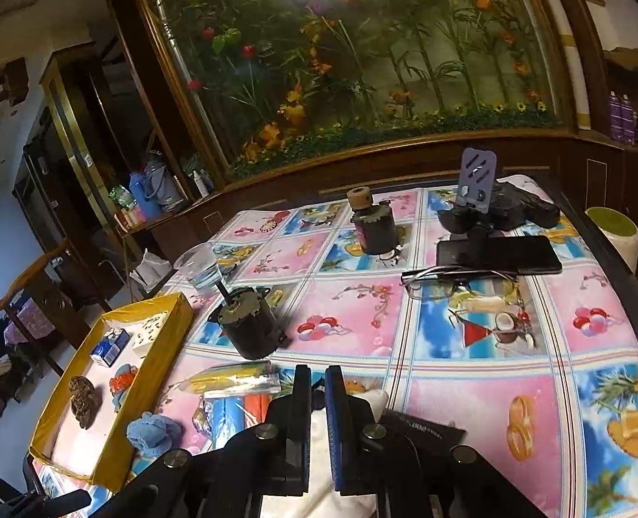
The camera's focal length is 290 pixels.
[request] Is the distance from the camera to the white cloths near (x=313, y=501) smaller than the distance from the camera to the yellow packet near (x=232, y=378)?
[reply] yes
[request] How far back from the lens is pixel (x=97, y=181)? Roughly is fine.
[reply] 1810 millimeters
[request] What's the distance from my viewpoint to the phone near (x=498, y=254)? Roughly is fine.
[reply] 317 millimeters
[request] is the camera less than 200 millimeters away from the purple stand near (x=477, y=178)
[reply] no
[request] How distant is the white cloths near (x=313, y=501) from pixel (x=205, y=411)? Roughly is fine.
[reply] 156 millimeters
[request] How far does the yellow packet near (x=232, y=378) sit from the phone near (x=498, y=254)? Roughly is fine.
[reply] 338 millimeters
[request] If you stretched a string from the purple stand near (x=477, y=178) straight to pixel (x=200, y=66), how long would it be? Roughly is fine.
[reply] 1635 millimeters
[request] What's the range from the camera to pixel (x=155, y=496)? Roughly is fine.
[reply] 41 millimeters
